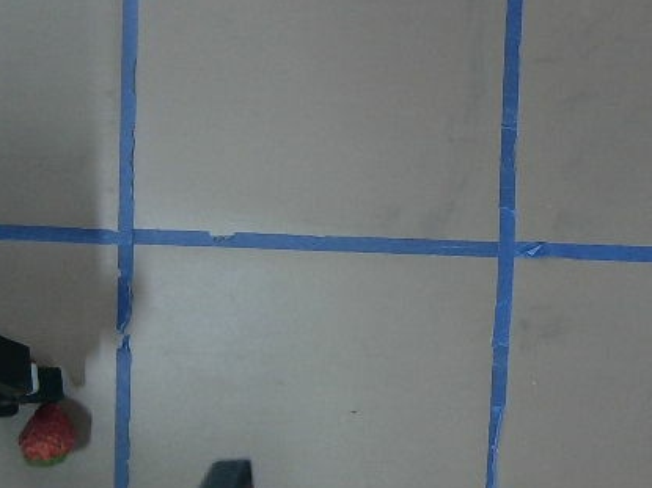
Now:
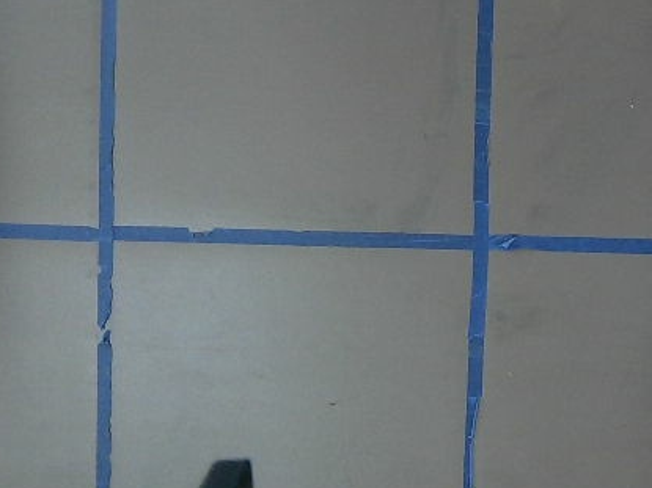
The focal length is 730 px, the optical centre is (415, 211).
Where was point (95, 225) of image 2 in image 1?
[114, 228]
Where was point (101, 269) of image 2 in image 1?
[120, 272]
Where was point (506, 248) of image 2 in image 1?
[532, 256]
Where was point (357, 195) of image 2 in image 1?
[381, 200]
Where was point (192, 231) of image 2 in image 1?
[213, 235]
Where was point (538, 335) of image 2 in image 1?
[563, 344]
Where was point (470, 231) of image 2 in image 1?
[495, 237]
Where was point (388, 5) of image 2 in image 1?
[415, 6]
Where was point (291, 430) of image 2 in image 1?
[311, 438]
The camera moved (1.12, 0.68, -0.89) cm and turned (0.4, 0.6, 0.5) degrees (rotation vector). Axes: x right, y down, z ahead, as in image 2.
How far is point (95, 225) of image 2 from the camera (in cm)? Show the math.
Match in image 1: (114, 228)
Lens distortion: small
With the camera's turn undone = (114, 228) rotated by (-0.4, -0.6, -0.5) degrees = (105, 236)
Shift in y = 236 − 225 = 11 px
Pixels from centre = 236 − 211 = 25 px
Depth = (focal length × move down − pixels from centre × move ahead) ÷ shift = (730 × 0.68 − 25 × (-0.89)) ÷ 11 = (496.4 − (-22.25)) ÷ 11 = 518.65 ÷ 11 = 47.1 cm
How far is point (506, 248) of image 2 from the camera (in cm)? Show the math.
Match in image 1: (532, 256)
Lens distortion: small
With the camera's turn undone = (532, 256) rotated by (-0.4, -0.6, -0.5) degrees = (525, 260)
Shift in x = 525 − 506 = 19 px
Pixels from centre = 525 − 415 = 110 px
Depth = (focal length × move right − pixels from centre × move ahead) ÷ shift = (730 × 1.12 − 110 × (-0.89)) ÷ 19 = (817.6 − (-97.9)) ÷ 19 = 915.5 ÷ 19 = 48.2 cm
